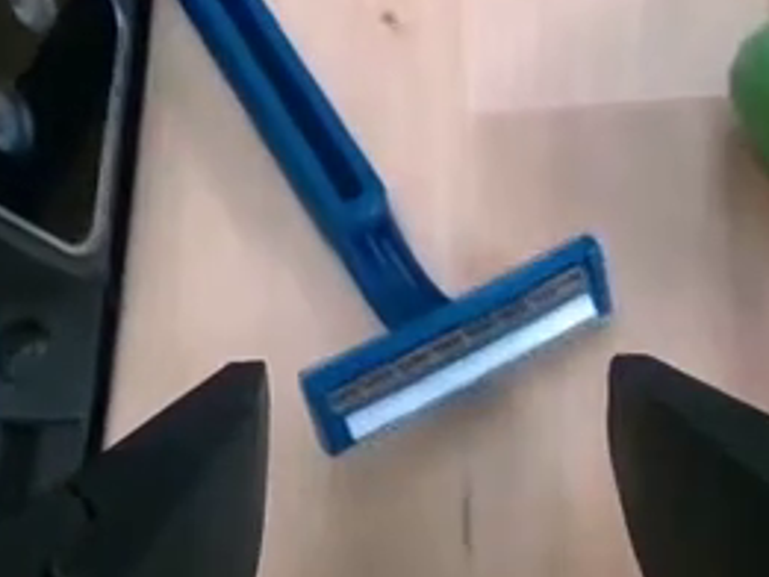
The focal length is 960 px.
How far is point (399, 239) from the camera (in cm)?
13.2
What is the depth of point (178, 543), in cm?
6.9
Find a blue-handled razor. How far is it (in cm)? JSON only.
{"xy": [458, 340], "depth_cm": 11.4}
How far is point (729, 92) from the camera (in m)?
0.12
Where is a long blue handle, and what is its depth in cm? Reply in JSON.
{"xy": [328, 169], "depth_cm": 13.7}
